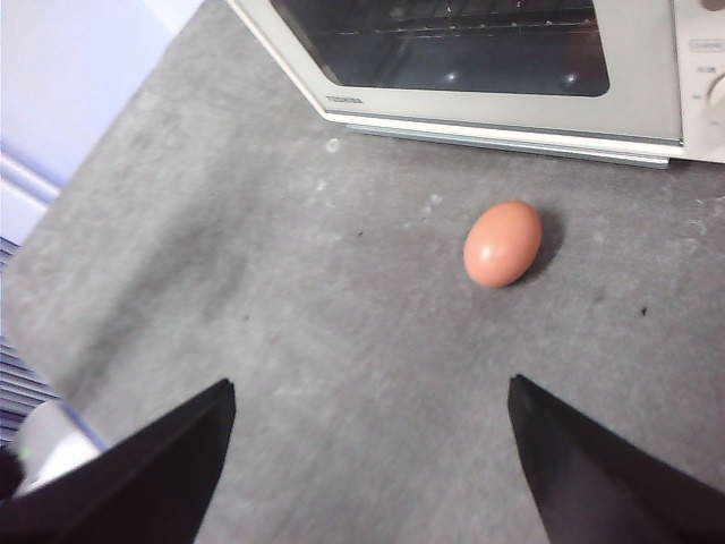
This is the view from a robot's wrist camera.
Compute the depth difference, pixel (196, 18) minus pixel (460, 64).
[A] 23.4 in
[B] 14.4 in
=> B
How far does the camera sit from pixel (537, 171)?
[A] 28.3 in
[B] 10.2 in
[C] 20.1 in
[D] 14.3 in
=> D
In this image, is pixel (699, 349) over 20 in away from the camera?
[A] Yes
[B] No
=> B
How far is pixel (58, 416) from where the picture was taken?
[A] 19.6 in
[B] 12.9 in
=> A
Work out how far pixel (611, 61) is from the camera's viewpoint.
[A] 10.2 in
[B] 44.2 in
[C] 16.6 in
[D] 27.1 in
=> A
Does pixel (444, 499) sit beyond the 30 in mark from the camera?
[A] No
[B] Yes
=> A
